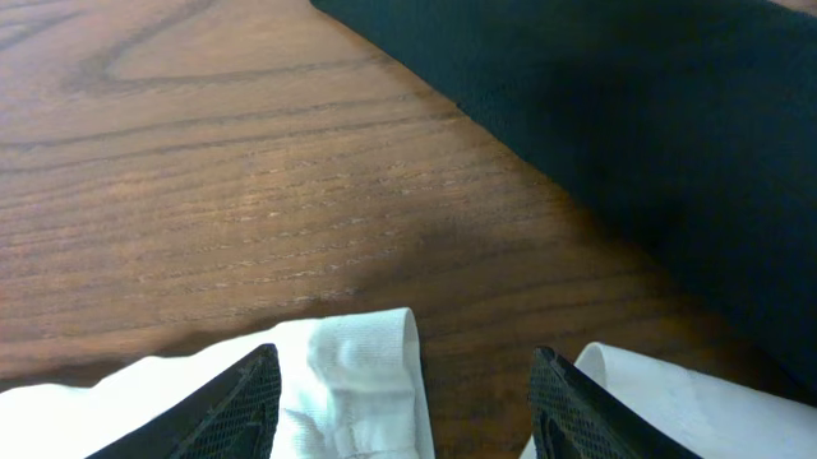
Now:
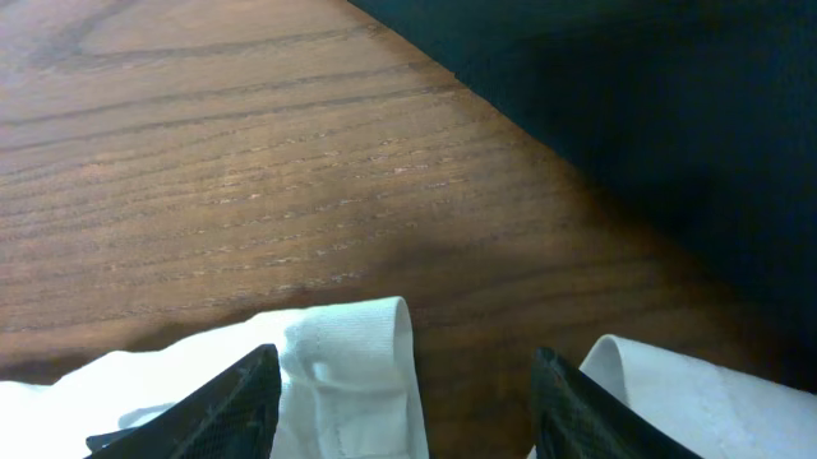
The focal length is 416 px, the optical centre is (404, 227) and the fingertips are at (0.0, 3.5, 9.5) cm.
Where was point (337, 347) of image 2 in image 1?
[352, 354]
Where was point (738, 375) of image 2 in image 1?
[706, 378]
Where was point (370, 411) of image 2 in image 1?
[381, 411]
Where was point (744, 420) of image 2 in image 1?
[709, 416]
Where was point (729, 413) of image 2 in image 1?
[696, 410]
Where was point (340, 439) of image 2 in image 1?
[353, 436]
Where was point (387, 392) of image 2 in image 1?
[396, 393]
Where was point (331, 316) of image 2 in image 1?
[346, 326]
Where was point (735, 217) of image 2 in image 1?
[704, 237]
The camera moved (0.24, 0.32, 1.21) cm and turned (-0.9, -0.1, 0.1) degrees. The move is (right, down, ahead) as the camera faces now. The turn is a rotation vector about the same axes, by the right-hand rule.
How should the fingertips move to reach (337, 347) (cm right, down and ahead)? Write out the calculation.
In image 1: (352, 354)
Lens distortion: small
Without the rotation = (352, 354) rotated by (0.9, 0.1, -0.1) degrees = (353, 347)
Parallax in x = 353 - 337 = 16 px
Pixels from centre = 353 - 404 = -51 px
Depth = (focal length · move right - pixels from centre · move ahead) / parallax = (416 · 0.24 - (-51) · 1.21) / 16 = (99.84 - (-61.71)) / 16 = 161.55 / 16 = 10.1 cm
Right of the camera = (x - centre x) · depth / focal length = (337 - 404) · 10.1 / 416 = -1.6 cm
Down from the camera = (y - centre y) · depth / focal length = (347 - 227) · 10.1 / 416 = 2.9 cm
From the fingertips = (right, down, depth) - fingertips = (-1.6, 2.9, 10.1) - (0.0, 3.5, 9.5) = (-1.6, -0.6, 0.6) cm
Between the fingers? maybe
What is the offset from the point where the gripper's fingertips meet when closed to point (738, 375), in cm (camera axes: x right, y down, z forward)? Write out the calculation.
In image 1: (706, 378)
Lens distortion: small
Without the rotation = (706, 378) rotated by (0.9, 0.1, -0.1) degrees = (706, 370)
Parallax in x = 706 - 738 = -32 px
Pixels from centre = 706 - 404 = 302 px
Depth = (focal length · move right - pixels from centre · move ahead) / parallax = (416 · 0.24 - 302 · 1.21) / (-32) = (99.84 - 365.42) / (-32) = -265.58 / (-32) = 8.3 cm
Right of the camera = (x - centre x) · depth / focal length = (738 - 404) · 8.3 / 416 = 6.7 cm
Down from the camera = (y - centre y) · depth / focal length = (375 - 227) · 8.3 / 416 = 3.0 cm
From the fingertips = (right, down, depth) - fingertips = (6.7, 3.0, 8.3) - (0.0, 3.5, 9.5) = (6.7, -0.5, -1.2) cm
Between the fingers? no
